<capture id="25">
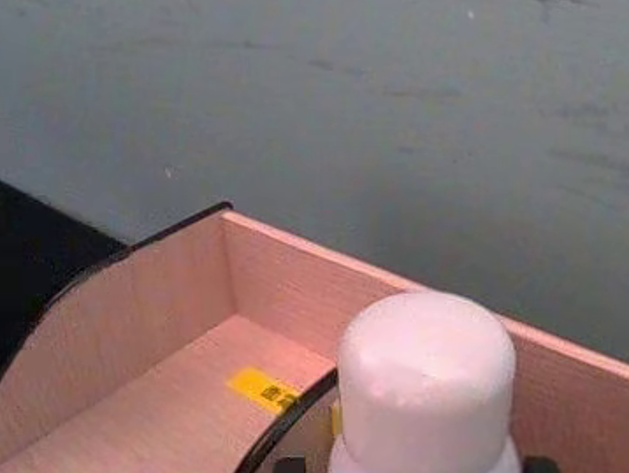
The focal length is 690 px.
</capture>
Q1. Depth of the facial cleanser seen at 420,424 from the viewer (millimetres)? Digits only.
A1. 124

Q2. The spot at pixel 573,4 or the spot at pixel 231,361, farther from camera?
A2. spot at pixel 231,361

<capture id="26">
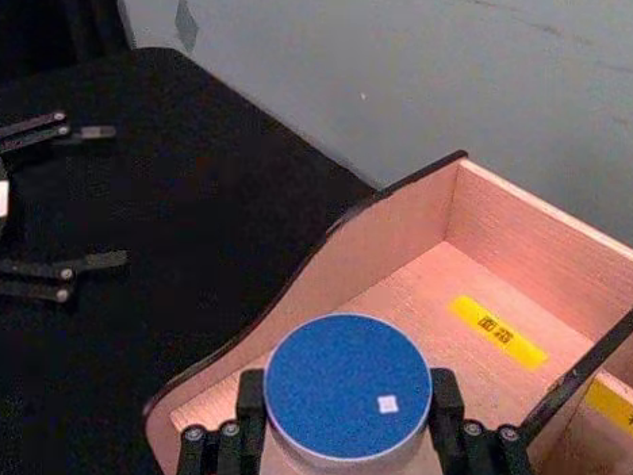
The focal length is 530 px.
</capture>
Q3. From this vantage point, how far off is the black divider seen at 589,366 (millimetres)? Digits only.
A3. 181

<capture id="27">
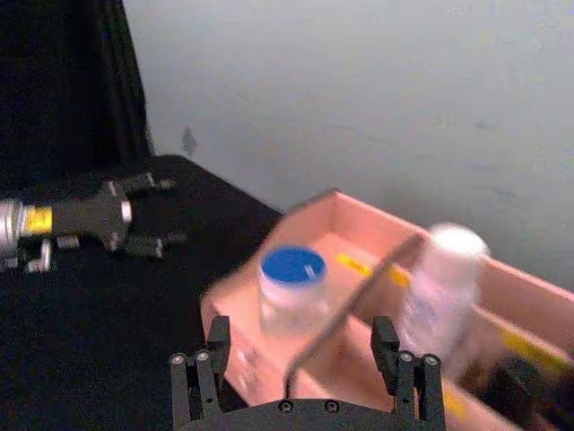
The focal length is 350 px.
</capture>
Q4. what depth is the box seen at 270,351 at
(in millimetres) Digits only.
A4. 280

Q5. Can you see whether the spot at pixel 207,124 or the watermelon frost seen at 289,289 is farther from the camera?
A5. spot at pixel 207,124

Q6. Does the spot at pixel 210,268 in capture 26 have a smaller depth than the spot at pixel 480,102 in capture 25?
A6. no

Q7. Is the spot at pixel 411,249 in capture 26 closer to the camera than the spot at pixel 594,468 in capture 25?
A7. no

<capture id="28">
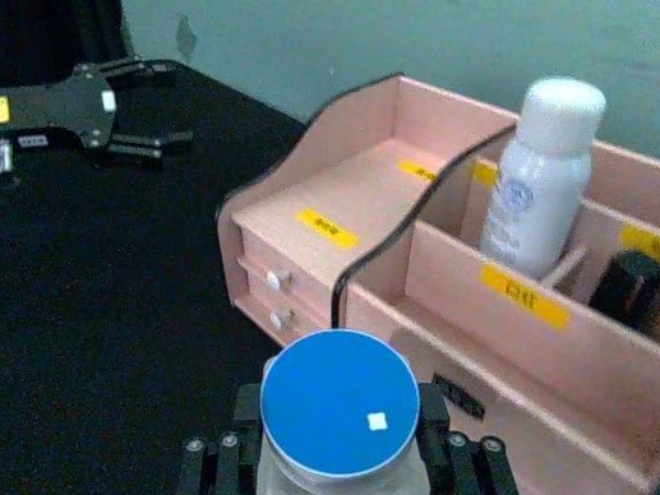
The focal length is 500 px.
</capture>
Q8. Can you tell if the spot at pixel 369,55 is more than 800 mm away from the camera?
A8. no

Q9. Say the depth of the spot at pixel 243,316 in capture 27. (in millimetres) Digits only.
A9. 310

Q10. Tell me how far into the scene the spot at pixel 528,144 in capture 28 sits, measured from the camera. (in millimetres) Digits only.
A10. 246

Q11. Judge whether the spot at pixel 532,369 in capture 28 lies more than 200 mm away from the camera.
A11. yes

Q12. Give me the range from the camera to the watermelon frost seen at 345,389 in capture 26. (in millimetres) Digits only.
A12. 143

